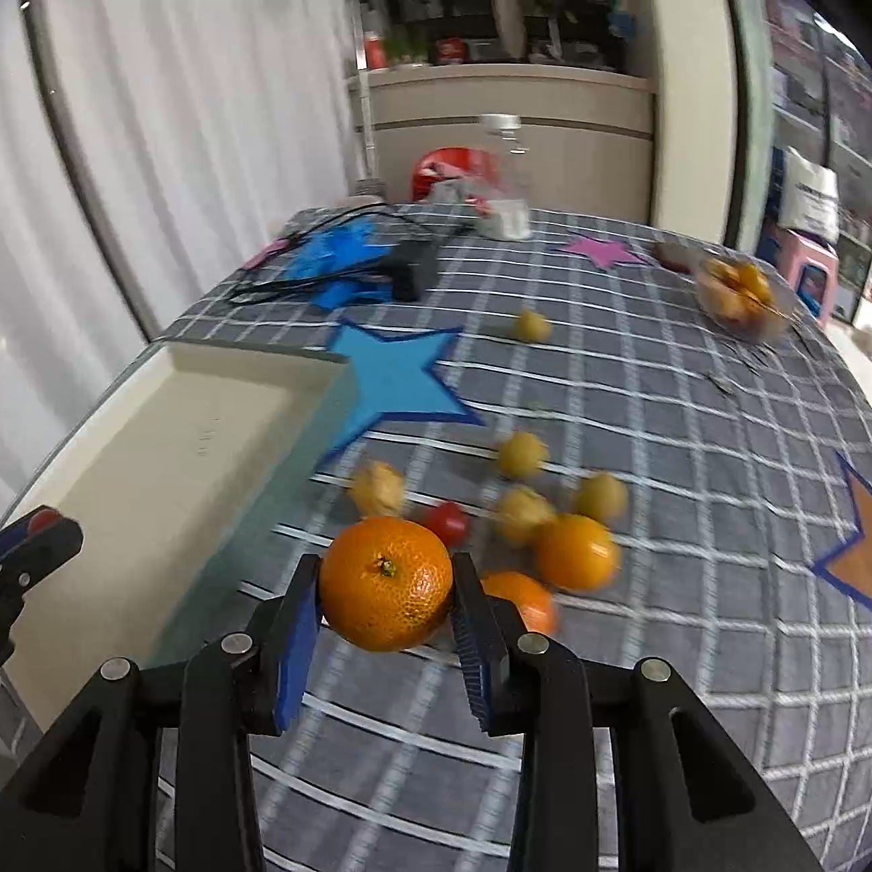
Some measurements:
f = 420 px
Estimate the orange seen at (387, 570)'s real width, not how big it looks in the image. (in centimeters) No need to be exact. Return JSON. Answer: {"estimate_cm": 3}
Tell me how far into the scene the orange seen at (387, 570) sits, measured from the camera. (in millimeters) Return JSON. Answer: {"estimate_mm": 100}
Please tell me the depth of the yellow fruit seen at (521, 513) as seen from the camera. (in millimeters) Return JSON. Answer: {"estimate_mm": 182}
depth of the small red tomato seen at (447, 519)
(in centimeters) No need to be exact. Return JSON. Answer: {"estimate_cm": 19}
